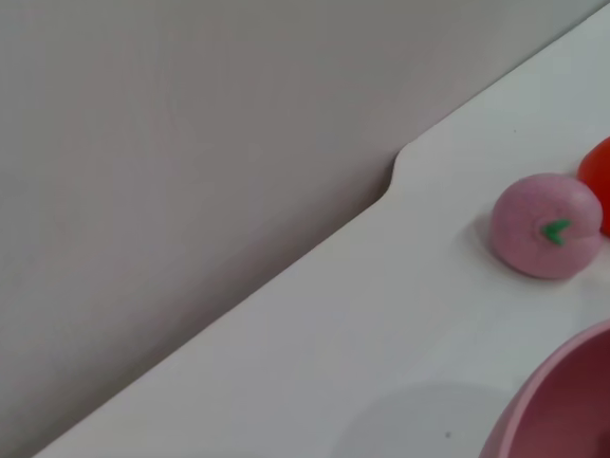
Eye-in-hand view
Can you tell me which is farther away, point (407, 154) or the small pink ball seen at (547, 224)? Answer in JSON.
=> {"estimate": "point (407, 154)"}
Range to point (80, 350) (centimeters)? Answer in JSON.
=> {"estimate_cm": 33.2}
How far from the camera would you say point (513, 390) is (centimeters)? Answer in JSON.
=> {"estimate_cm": 34.4}
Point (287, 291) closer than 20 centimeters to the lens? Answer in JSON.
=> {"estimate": false}
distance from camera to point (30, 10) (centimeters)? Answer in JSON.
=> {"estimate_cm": 21.4}
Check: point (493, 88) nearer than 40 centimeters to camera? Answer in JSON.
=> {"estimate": false}
